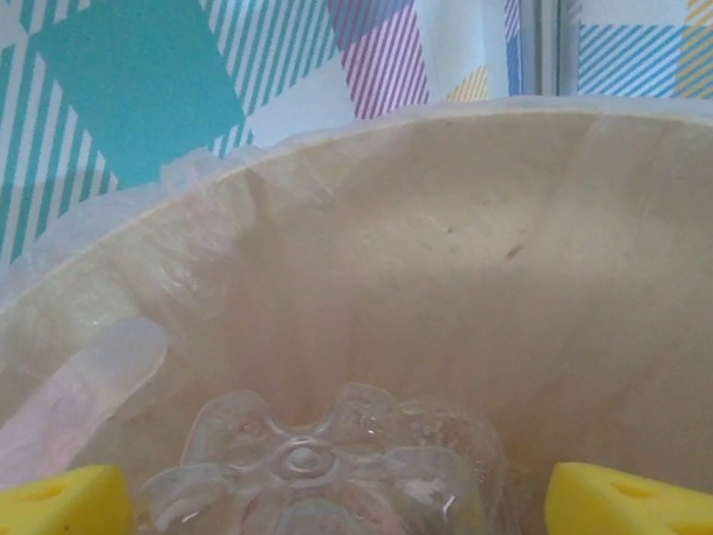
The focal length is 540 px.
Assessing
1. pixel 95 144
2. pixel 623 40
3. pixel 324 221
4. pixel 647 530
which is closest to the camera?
pixel 647 530

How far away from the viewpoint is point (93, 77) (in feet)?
0.829

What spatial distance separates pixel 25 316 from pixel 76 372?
0.025m

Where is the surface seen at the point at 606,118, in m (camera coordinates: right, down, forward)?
(0.069, -0.041, 0.153)

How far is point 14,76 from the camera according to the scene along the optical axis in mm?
228

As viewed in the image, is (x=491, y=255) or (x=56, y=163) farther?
(x=56, y=163)

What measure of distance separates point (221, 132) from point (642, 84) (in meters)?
0.423

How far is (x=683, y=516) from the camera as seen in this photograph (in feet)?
0.232

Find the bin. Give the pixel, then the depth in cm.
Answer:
[450,261], 20.1 cm

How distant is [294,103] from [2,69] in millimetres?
170

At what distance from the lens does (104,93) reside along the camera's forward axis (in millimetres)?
259

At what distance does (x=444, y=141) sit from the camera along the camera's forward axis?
0.175 m

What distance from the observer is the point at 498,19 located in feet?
1.654

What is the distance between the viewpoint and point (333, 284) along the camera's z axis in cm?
20.7

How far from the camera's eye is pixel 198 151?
0.975 ft

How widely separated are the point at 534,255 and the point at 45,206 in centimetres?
22.1

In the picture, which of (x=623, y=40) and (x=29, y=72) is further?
(x=623, y=40)

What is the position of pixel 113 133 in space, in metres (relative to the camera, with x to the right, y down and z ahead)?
(-0.123, -0.067, 0.267)

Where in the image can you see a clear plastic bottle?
(313, 508)
